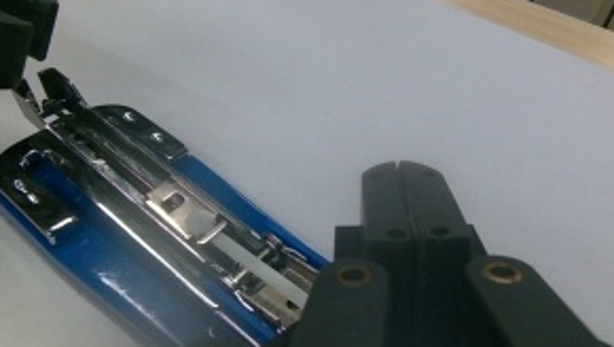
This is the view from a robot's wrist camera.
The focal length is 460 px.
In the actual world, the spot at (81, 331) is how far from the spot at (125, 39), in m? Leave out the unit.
0.167

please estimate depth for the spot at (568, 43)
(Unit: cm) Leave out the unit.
30.6

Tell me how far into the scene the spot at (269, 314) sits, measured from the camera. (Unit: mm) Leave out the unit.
113

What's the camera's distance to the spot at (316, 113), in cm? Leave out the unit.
21.5

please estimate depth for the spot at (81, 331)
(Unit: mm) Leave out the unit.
142

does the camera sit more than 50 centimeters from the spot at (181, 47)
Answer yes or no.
no

